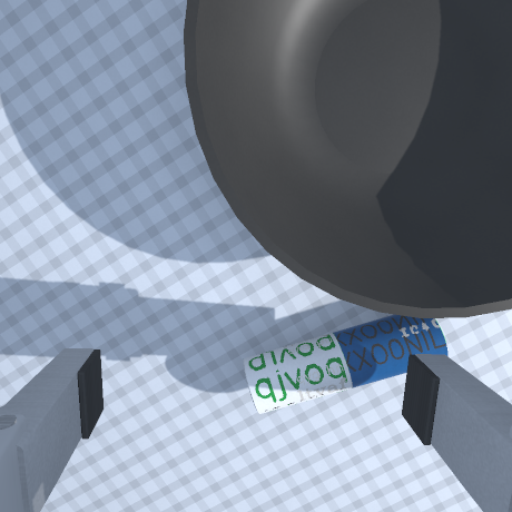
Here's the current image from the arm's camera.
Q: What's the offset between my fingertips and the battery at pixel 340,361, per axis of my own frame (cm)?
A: 3.1 centimeters to the right, 0.1 centimeters up, 1.2 centimeters forward
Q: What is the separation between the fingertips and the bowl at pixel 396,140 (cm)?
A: 9.7 centimeters
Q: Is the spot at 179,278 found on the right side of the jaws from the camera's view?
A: No
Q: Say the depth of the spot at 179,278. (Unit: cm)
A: 15.5 centimeters
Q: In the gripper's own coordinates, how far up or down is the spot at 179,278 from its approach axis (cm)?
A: 2.5 centimeters up
